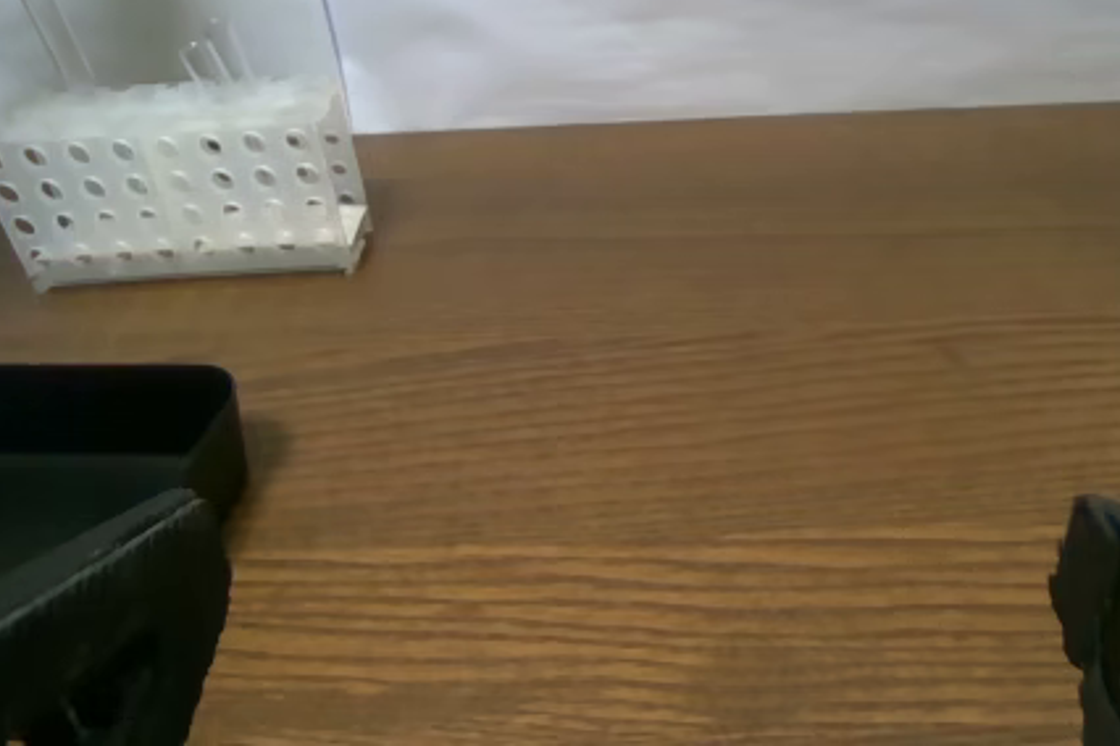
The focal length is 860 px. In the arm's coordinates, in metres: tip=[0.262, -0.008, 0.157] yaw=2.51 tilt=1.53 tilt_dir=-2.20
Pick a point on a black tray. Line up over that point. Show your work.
Black tray: at (64, 384)
Spot straight below the gripper: below the picture
Offset right in the picture ~ -0.241 m
Offset up in the picture ~ 0.199 m
Picture right, in the arm's axes = (cos(yaw), sin(yaw)) = (cos(2.51), sin(2.51)) = (-0.807, 0.590)
Picture up, in the arm's axes = (-sin(yaw), cos(yaw)) = (-0.590, -0.807)
Move = offset right * picture right + offset up * picture up = -0.241 * (-0.807, 0.590) + 0.199 * (-0.590, -0.807) = (0.077, -0.303) m
Goal = tip + move = (0.262, -0.008) + (0.077, -0.303) = (0.339, -0.311) m
Length of the move = sqrt(0.077**2 + (-0.303)**2) = 0.313 m
Lined up before moving (within 0.02 m)? 0.313 >= 0.02, so no
